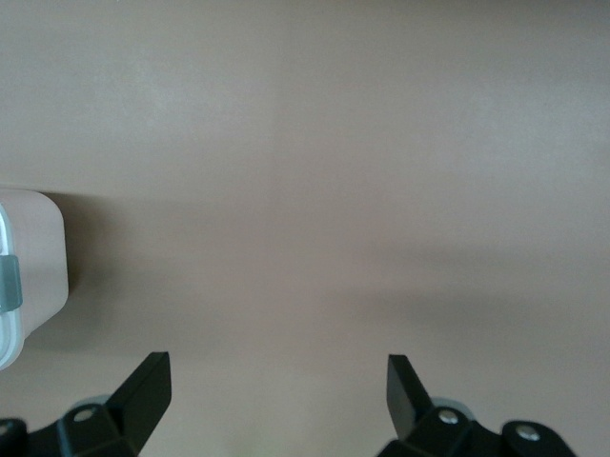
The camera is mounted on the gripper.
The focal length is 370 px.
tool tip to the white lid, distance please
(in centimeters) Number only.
44.2
